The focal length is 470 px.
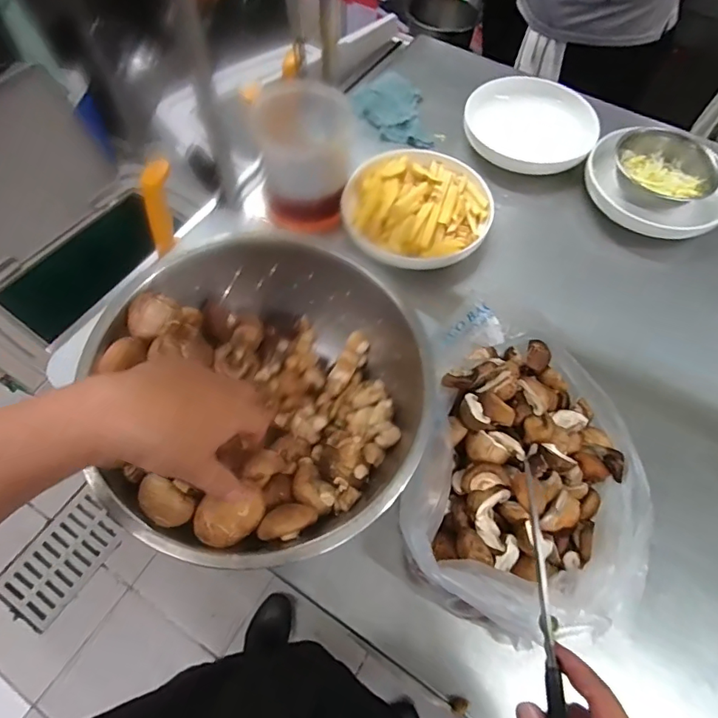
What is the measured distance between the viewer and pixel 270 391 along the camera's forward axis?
511 mm

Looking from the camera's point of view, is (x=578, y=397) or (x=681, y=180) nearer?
(x=578, y=397)

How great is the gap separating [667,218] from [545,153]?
8.73 inches

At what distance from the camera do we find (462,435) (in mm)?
505

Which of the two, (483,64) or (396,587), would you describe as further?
(483,64)

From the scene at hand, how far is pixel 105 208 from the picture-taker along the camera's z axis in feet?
3.302

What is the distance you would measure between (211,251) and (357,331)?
0.180 meters

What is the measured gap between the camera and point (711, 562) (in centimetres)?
52.5

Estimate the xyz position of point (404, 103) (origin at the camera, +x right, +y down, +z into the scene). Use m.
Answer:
(0.084, -0.466, 0.866)

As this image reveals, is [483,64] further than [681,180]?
Yes

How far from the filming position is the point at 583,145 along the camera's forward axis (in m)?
0.797

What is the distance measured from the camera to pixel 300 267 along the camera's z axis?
53.8 cm

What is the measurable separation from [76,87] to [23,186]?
4.438 ft

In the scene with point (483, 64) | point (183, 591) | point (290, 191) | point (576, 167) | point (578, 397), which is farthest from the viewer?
point (183, 591)

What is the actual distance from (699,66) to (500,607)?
1809 mm

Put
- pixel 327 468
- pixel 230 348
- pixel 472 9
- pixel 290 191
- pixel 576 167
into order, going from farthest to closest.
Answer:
1. pixel 472 9
2. pixel 576 167
3. pixel 290 191
4. pixel 230 348
5. pixel 327 468

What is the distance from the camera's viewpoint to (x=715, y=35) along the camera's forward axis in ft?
4.658

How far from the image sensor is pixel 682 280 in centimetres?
78.6

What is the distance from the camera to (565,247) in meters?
0.868

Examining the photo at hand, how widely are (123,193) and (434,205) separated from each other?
2.313ft

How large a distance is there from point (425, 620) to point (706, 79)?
179.9 cm

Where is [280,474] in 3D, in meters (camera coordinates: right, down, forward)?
(-0.073, 0.107, 0.443)

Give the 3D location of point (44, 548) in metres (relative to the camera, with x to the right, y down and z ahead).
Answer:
(-0.880, 0.531, 1.328)
